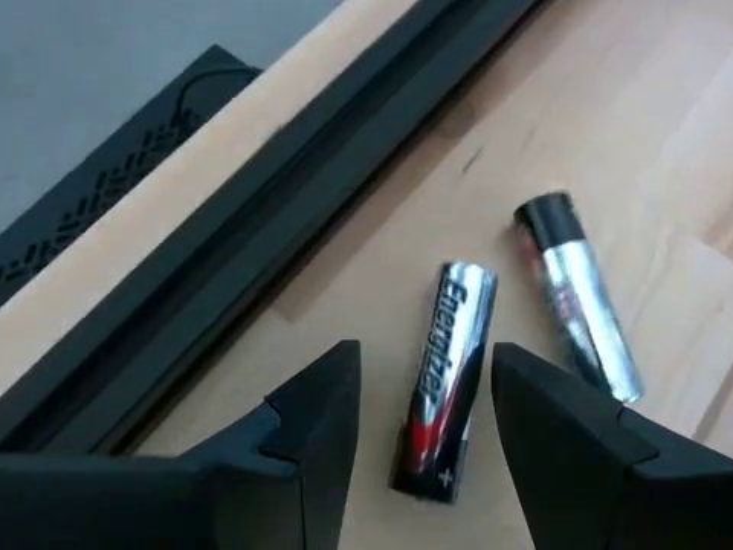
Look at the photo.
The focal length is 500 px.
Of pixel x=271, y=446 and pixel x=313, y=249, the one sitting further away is pixel x=313, y=249.
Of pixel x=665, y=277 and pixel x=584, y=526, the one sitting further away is pixel x=665, y=277.
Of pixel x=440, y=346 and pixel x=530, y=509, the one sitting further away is pixel x=440, y=346.
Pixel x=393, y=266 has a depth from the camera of 11.8 cm.
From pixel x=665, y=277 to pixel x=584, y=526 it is 8.0 cm.
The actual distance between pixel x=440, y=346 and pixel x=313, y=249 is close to 3.7 cm.
